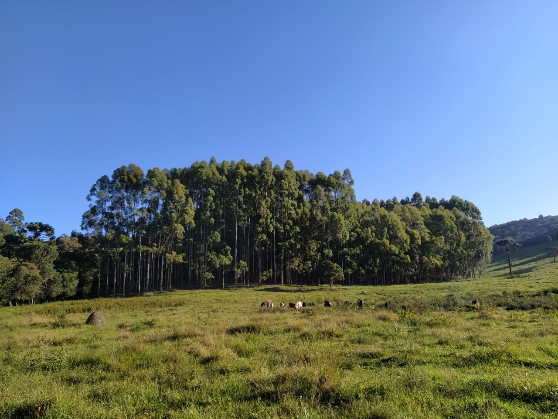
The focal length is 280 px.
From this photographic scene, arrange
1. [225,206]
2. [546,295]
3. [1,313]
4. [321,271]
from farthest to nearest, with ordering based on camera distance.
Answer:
[225,206]
[321,271]
[1,313]
[546,295]

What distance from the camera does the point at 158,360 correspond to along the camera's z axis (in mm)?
8273

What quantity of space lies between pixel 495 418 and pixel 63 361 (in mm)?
10956

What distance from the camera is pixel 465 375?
6.38 meters

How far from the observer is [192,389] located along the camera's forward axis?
20.8 ft

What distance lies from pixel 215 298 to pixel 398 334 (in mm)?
28278

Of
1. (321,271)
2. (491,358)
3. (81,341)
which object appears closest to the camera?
(491,358)

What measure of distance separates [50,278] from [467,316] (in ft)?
170

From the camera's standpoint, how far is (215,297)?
3672 centimetres

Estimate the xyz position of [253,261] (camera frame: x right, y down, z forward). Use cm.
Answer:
(-559, 1114, 6056)

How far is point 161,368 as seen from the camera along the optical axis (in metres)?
7.70

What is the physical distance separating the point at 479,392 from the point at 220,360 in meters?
6.30

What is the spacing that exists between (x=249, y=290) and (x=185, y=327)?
1347 inches

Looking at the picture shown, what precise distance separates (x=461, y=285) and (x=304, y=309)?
126ft

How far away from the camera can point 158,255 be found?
5331 cm

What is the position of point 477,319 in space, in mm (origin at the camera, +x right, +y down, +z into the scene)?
(10437, 5763, 14758)

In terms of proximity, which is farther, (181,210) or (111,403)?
(181,210)

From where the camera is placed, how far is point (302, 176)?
67625mm

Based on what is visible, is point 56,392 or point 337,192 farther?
point 337,192

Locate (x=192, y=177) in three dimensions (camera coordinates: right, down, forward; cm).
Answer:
(-1830, -668, 5938)

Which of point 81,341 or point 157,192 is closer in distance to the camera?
point 81,341

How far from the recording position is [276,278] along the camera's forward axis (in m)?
58.8

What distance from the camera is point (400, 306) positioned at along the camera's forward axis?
20.5m
